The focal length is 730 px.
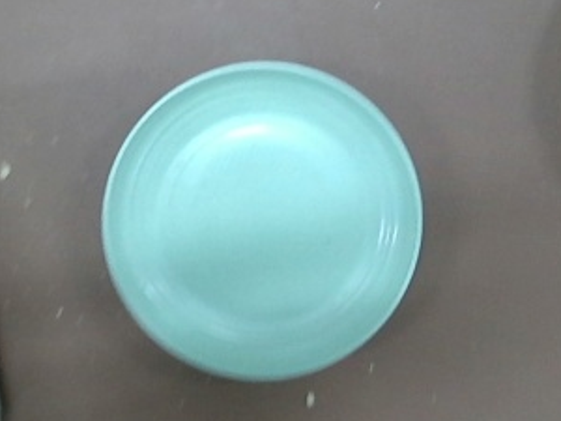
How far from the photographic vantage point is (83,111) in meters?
0.462

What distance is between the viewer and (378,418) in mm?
502

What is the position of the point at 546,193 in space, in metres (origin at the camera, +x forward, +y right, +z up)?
(0.487, 0.174, 0.012)

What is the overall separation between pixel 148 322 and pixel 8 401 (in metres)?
0.119

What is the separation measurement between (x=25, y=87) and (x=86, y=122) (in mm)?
46

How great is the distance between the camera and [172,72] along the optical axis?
46.2cm

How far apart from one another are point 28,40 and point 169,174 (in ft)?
0.413

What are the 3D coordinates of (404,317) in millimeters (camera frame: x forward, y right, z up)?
(493, 82, -71)

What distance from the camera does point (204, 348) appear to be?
1.548 ft

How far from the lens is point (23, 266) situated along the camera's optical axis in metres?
0.473

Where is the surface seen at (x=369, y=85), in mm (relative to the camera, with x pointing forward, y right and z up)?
(471, 57, 81)

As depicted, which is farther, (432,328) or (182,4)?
(432,328)

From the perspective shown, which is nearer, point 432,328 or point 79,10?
point 79,10

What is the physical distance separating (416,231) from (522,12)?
0.516 feet

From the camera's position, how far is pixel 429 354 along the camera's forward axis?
49.8cm

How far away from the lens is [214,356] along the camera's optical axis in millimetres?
472

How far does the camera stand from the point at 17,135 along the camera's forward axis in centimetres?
46.2

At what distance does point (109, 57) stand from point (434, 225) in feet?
0.785

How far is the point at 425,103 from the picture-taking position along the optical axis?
1.557 feet

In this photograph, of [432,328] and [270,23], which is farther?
[432,328]

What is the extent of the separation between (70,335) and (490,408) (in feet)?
0.947
